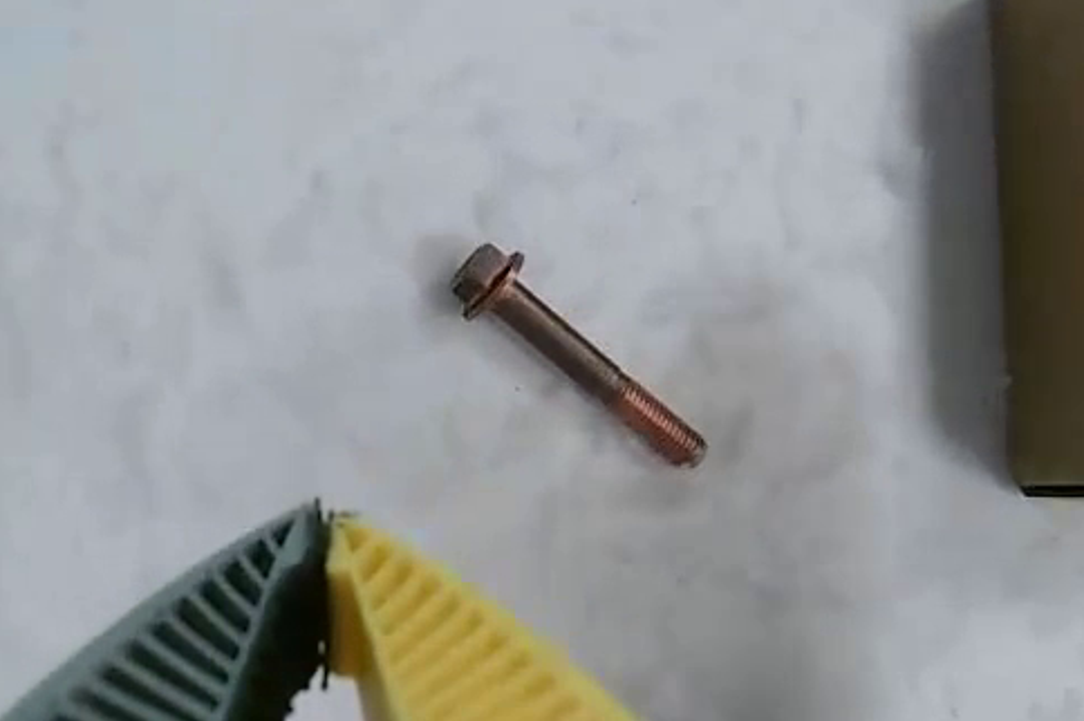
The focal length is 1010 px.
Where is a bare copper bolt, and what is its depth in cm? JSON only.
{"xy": [487, 285], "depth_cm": 24.2}
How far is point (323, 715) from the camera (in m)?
0.23
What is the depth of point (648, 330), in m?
0.26
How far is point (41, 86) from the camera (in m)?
0.25
